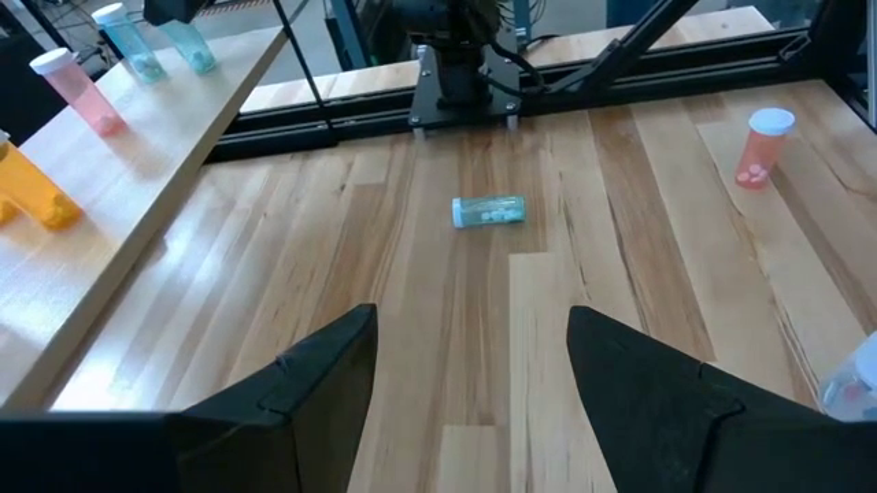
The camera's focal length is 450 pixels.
Would the small pink-bodied bottle seen at <772, 122> be close enough for the gripper fingertips to reach if they can move at most 200 mm in a straight line?
A: No B: Yes
A

Would the fingertips end up short of the pink bottle seen at <56, 66> if the gripper moved forward exactly 400 mm?
A: Yes B: No
B

Is the pink bottle seen at <56, 66> over to the right of my hand?
A: No B: Yes
A

Quick question: up or down in the image to get the gripper closer to the pink bottle seen at <56, 66>?
A: up B: down
A

